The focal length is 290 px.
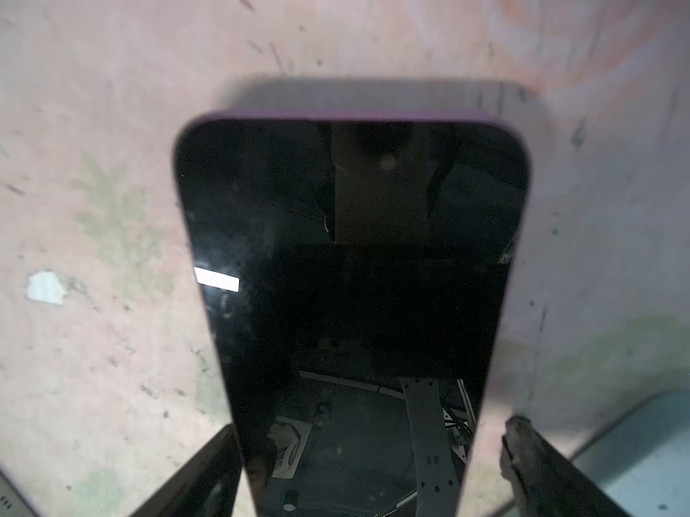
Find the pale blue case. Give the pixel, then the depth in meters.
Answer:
(686, 447), 0.081 meters

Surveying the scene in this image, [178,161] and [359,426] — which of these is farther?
[359,426]

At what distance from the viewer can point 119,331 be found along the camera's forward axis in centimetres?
8.9

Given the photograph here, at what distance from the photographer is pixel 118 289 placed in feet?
0.276

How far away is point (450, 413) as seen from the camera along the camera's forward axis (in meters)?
0.087

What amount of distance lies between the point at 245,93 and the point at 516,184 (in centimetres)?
6.2

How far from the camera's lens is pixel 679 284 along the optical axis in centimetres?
6.7

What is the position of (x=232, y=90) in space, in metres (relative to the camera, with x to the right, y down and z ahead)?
(-0.023, -0.033, 0.064)

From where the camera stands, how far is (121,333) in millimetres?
89

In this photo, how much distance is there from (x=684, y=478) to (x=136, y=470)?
191mm

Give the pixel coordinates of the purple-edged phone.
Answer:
(351,268)

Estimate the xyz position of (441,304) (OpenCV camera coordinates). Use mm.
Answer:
(26, 12, 75)

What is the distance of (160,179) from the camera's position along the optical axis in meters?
0.072

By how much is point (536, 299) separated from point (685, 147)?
42 mm

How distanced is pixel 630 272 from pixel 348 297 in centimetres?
7.2

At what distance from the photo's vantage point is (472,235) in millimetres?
69

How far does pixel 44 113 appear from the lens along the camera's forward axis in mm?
70

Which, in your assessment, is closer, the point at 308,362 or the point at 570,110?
the point at 570,110
